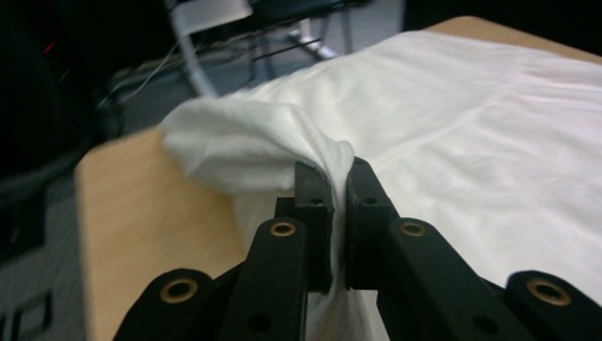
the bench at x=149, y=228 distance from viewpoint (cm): 34
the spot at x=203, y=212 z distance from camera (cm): 35
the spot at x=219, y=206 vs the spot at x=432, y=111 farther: spot at x=432, y=111
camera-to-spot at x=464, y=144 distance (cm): 38
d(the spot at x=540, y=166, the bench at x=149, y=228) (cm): 44
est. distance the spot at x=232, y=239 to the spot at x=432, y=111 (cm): 32
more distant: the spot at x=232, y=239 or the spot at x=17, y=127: spot at x=17, y=127
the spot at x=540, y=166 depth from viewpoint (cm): 34
